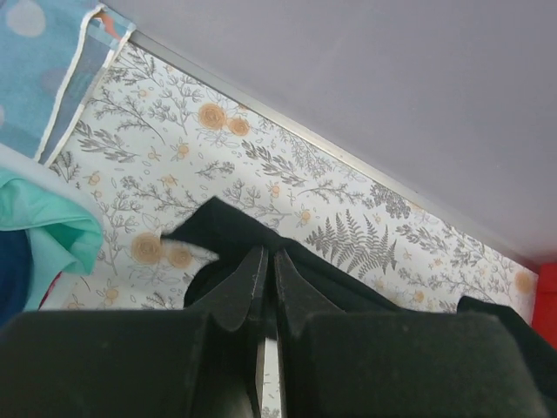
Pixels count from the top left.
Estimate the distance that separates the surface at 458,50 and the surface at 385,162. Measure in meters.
About 0.225 m

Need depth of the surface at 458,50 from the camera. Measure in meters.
About 0.340 m

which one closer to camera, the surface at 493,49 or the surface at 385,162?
The surface at 493,49

